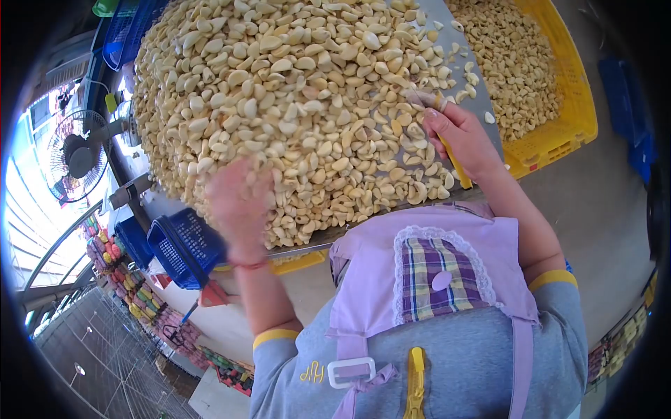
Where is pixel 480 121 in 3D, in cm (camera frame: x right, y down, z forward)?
(24.9, -15.7, 28.3)

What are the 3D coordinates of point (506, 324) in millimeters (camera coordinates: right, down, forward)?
(143, 95, 119)

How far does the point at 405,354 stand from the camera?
0.154 metres

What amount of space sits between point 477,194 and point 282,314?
41.7cm

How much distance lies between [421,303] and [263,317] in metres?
0.290

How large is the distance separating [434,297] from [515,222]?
15.5cm

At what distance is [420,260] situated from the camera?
7.51 inches

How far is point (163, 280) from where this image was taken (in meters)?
1.607

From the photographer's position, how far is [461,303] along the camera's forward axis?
13.2cm

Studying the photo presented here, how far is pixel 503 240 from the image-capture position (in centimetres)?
20.1

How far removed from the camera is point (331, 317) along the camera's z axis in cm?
19.8

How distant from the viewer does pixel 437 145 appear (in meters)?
0.254

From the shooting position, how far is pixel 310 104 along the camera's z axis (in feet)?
1.014

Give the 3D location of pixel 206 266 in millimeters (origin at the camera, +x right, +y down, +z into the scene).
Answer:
(-360, 150, 507)

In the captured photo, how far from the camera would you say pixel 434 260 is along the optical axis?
7.39 inches
